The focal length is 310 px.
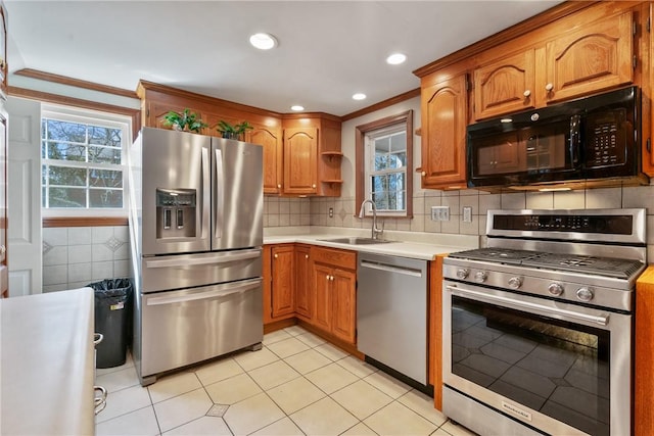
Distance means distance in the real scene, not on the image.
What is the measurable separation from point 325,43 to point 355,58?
11.4 inches

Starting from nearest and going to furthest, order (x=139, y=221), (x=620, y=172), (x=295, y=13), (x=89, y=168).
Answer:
(x=620, y=172)
(x=295, y=13)
(x=139, y=221)
(x=89, y=168)

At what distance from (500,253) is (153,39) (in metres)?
2.53

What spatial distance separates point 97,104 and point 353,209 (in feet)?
8.51

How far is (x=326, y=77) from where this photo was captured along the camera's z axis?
8.24 feet

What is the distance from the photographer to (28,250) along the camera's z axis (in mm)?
2223

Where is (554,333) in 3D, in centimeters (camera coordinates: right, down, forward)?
(103, 52, 140)

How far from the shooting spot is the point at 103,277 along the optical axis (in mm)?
2760

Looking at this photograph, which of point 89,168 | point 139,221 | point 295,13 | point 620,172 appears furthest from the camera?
point 89,168

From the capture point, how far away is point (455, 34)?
189cm

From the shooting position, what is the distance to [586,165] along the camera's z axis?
1.51 metres

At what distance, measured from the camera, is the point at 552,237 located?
73.7 inches

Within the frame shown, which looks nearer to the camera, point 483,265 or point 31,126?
point 483,265

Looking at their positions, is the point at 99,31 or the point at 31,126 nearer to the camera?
the point at 99,31

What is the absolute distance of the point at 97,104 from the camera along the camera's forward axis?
2.75m

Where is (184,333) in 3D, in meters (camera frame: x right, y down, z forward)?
(-1.05, 0.85, 2.27)

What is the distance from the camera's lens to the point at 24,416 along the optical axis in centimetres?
47

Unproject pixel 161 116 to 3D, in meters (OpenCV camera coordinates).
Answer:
(-1.44, -0.88, 2.70)

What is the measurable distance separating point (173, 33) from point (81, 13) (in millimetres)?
464

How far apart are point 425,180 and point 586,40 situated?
1.13m

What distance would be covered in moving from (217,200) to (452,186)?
1755 mm

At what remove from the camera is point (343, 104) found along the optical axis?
3160 mm

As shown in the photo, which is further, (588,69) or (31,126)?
(31,126)
